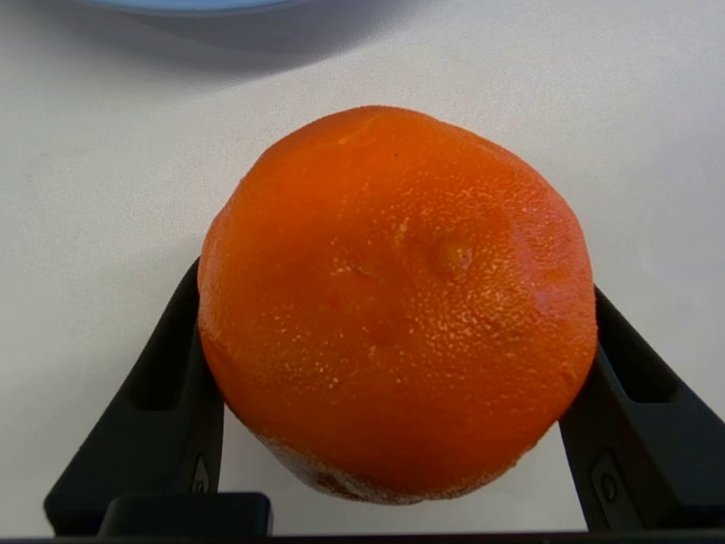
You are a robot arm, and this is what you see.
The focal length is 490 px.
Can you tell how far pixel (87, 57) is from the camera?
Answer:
13.3 cm
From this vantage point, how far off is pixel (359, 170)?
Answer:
7.0 cm
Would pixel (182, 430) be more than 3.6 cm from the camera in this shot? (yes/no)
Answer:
yes
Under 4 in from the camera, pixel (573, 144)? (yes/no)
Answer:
no
